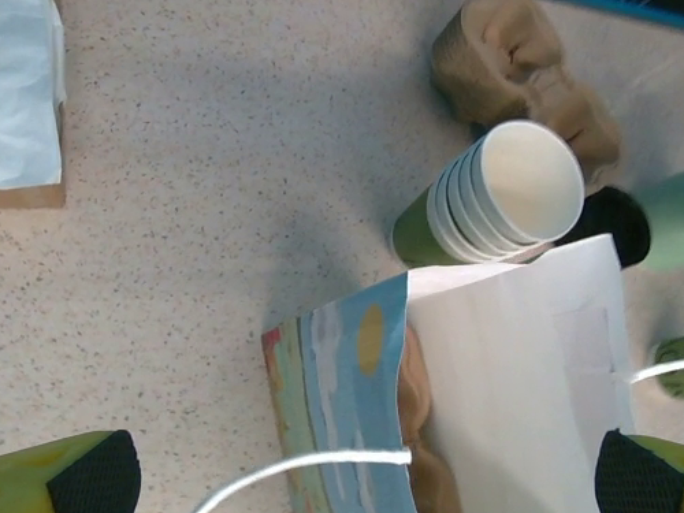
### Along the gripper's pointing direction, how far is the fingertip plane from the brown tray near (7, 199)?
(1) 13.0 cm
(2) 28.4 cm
2

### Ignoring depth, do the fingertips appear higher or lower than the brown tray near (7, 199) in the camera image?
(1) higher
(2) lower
2

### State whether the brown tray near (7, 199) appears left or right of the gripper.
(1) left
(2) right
1

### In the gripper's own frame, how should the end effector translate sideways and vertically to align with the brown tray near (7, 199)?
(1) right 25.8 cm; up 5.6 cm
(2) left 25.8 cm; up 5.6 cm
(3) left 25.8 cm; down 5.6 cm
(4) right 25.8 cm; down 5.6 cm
3

